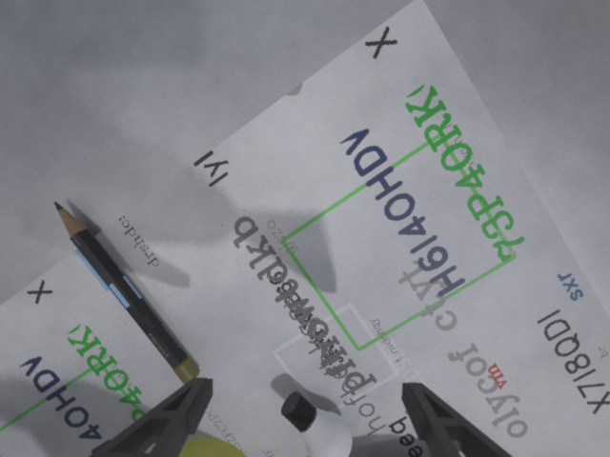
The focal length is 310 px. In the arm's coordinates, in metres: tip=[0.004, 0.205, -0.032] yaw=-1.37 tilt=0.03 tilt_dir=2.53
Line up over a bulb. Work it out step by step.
Bulb: pixel (317, 427)
Where the gripper would land: (310, 317)
Error right in the image ≈ 0.005 m
Error up in the image ≈ -0.051 m
Image right, in the arm's axes = (cos(yaw), sin(yaw)) = (cos(-1.37), sin(-1.37)) = (0.199, -0.980)
Image up, in the arm's axes = (-sin(yaw), cos(yaw)) = (0.980, 0.199)
Move = error right * image right + error up * image up = 0.005 * (0.199, -0.980) + (-0.051) * (0.980, 0.199) = (-0.049, -0.015) m
Goal = tip + move = (0.004, 0.205) + (-0.049, -0.015) = (-0.045, 0.190) m
Distance to move = sqrt((-0.049)^2 + (-0.015)^2) = 0.051 m
Lined up to begin with (within 0.02 m)? 0.051 >= 0.02, so no
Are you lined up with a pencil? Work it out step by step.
Pencil: pixel (129, 297)
Where the gripper would land: (310, 317)
Error right in the image ≈ -0.095 m
Error up in the image ≈ 0.012 m
Image right, in the arm's axes = (cos(yaw), sin(yaw)) = (cos(-1.37), sin(-1.37)) = (0.199, -0.980)
Image up, in the arm's axes = (-sin(yaw), cos(yaw)) = (0.980, 0.199)
Move = error right * image right + error up * image up = -0.095 * (0.199, -0.980) + 0.012 * (0.980, 0.199) = (-0.007, 0.095) m
Goal = tip + move = (0.004, 0.205) + (-0.007, 0.095) = (-0.003, 0.300) m
Distance to move = sqrt((-0.007)^2 + 0.095^2) = 0.095 m
Lined up (within 0.02 m)? 0.095 >= 0.02, so no
